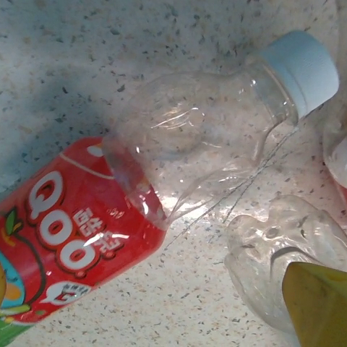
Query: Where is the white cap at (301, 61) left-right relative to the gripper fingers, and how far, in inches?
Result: It's 2.1 in to the right.
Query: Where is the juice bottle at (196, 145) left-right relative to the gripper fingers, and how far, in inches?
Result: It's 1.1 in to the right.
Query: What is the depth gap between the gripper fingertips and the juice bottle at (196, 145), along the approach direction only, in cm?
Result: Approx. 7.3 cm.
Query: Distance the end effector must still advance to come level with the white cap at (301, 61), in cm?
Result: Approx. 3.4 cm.
